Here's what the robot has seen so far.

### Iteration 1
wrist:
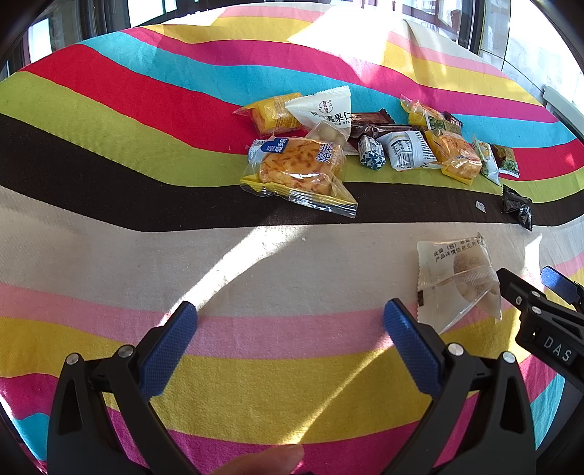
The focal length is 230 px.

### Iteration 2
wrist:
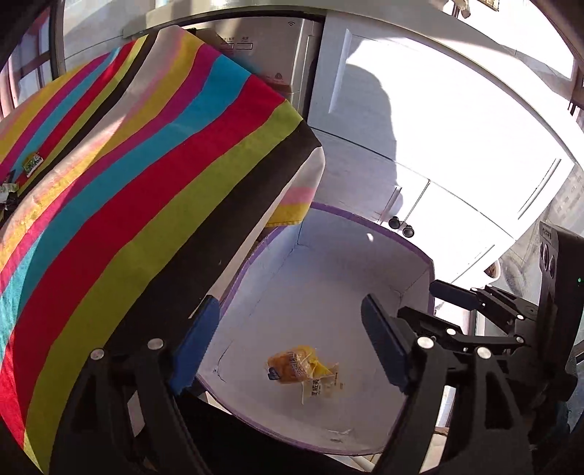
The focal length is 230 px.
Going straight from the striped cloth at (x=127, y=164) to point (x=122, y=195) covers 5.9cm.
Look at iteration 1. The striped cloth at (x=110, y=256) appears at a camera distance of 12.5cm.
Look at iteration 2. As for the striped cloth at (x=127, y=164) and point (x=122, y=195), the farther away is the striped cloth at (x=127, y=164).
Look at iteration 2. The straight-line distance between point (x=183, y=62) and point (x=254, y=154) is 24.7cm.
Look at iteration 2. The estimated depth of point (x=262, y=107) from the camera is 27.6cm.
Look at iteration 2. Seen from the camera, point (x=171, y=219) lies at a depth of 15.8cm.
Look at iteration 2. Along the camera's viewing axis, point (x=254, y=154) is 22.2cm out.
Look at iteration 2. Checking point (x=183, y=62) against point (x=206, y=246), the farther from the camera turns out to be point (x=183, y=62).
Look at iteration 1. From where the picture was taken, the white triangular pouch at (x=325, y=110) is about 18.2cm away.
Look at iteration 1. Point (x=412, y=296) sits 11.6cm from the camera.
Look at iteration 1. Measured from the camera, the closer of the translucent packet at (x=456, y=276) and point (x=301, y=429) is point (x=301, y=429).
